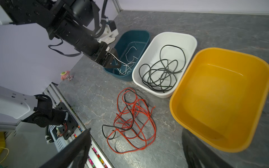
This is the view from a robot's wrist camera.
the yellow bin located at [218, 94] offset from gripper (L/R): right: 0.252 meters
forward gripper travel left to the yellow bin located at [218, 94]: 0.173 meters
